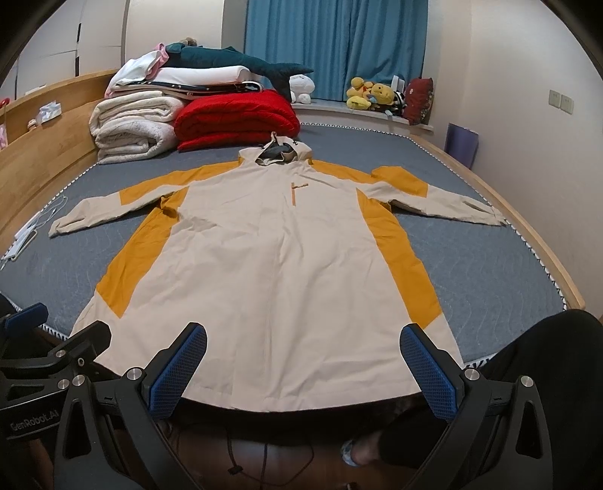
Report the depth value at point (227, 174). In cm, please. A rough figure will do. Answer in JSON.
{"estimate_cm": 63}

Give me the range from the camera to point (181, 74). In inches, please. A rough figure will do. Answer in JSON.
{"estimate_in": 30}

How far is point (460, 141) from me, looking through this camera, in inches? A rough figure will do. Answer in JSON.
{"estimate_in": 43}

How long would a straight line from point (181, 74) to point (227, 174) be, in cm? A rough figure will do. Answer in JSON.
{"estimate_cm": 76}

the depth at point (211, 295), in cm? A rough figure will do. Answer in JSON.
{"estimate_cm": 32}

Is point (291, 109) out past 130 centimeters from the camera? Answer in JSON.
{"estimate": false}

